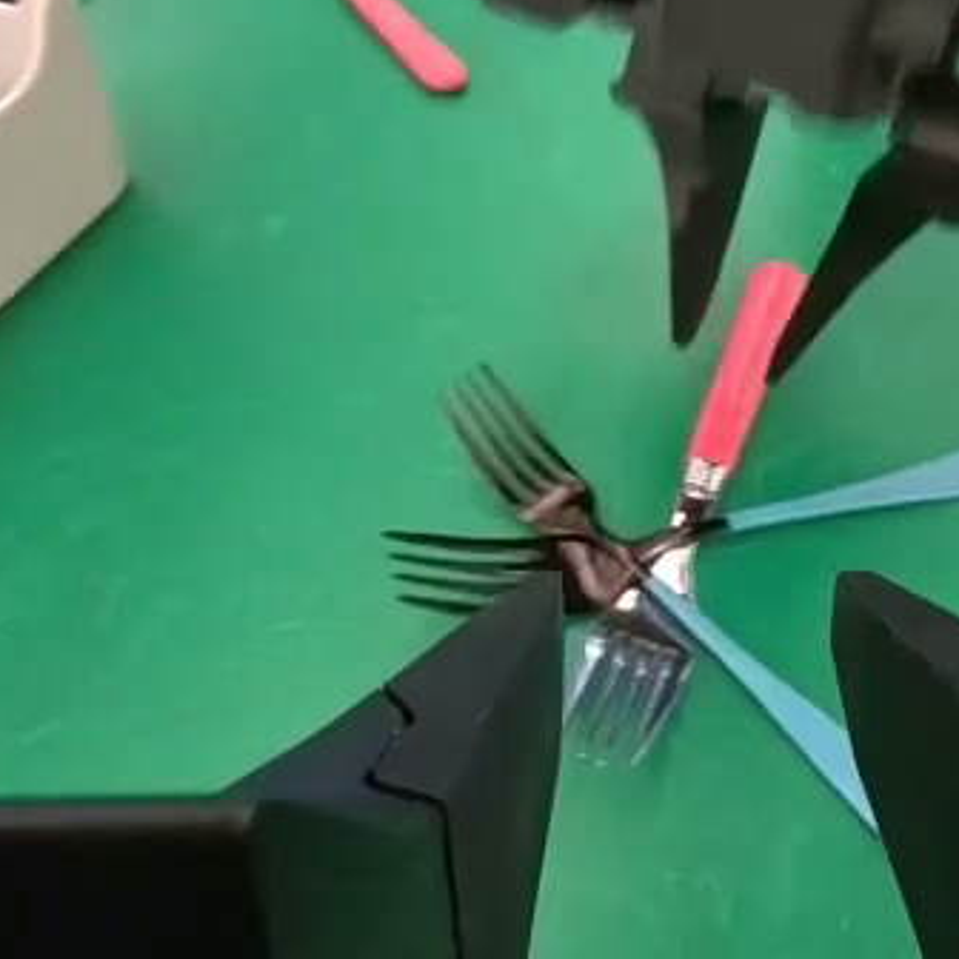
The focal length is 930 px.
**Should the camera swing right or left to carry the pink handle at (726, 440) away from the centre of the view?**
Left.

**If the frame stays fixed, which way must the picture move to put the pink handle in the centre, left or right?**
Left.

